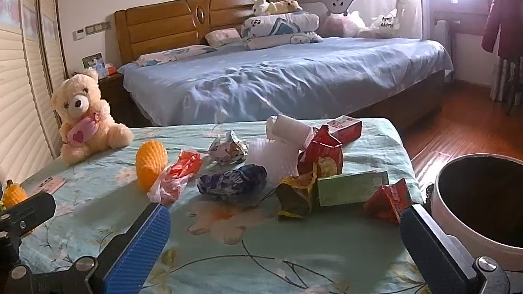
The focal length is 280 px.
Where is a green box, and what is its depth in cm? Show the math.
Position in the image: (343, 189)
Endpoints: (351, 173), (354, 204)
Apparent size = sqrt((354 - 351)**2 + (204 - 173)**2) = 31 px
Actual size ~ 3.6 cm
Distance from the camera = focal length * actual size / apparent size = 280 * 3.6 / 31 = 32.5 cm
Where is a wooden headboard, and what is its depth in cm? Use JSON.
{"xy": [179, 23], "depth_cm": 249.7}
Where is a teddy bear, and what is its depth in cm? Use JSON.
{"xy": [89, 130], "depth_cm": 51.9}
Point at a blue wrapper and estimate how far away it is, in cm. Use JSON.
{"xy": [248, 179], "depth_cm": 33.4}
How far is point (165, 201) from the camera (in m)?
0.364
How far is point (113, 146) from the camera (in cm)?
57.9
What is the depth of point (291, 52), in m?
1.522
